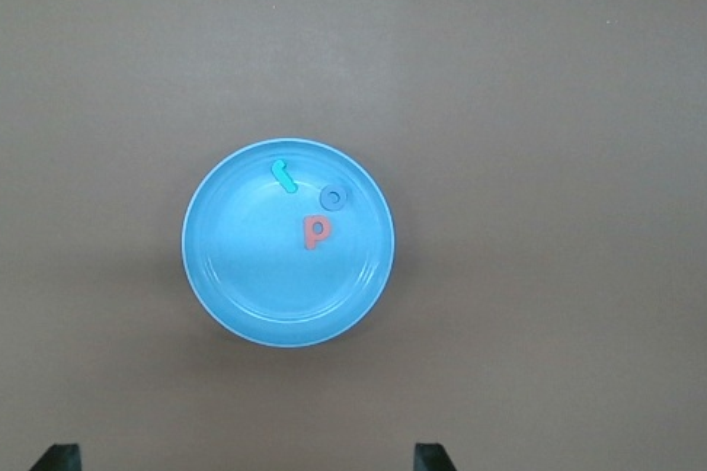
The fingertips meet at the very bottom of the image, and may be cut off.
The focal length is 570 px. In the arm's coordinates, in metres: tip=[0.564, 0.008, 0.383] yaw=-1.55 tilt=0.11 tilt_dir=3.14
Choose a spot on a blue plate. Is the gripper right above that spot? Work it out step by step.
Blue plate: pixel (288, 226)
Spot straight below the gripper: (275, 229)
Offset right in the picture ≈ 0.012 m
Offset up in the picture ≈ 0.003 m
Picture right, in the arm's axes = (cos(yaw), sin(yaw)) = (cos(-1.55), sin(-1.55)) = (0.021, -1.000)
Picture up, in the arm's axes = (-sin(yaw), cos(yaw)) = (1.000, 0.021)
Move = offset right × picture right + offset up × picture up = 0.012 × (0.021, -1.000) + 0.003 × (1.000, 0.021) = (0.003, -0.012) m
Target = tip + move = (0.564, 0.008) + (0.003, -0.012) = (0.567, -0.004) m
Distance to move = √(0.003² + (-0.012)²) = 0.012 m
Lined up (within 0.02 m)? 0.012 < 0.02, so yes
